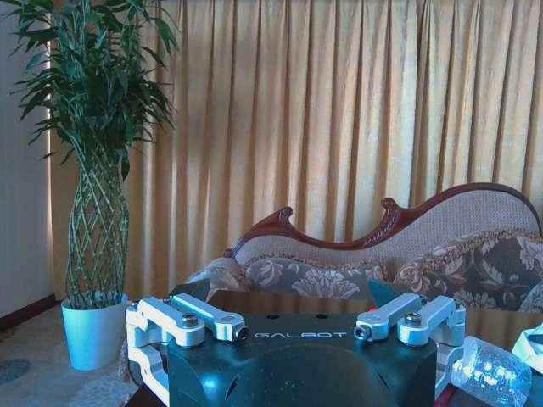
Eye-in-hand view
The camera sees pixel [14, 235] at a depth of 87 inches.
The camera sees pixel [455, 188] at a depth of 71 inches.
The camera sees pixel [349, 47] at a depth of 90 inches.
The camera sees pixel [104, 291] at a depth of 73 inches.
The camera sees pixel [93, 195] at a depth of 69 inches.
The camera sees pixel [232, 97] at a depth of 94 inches.
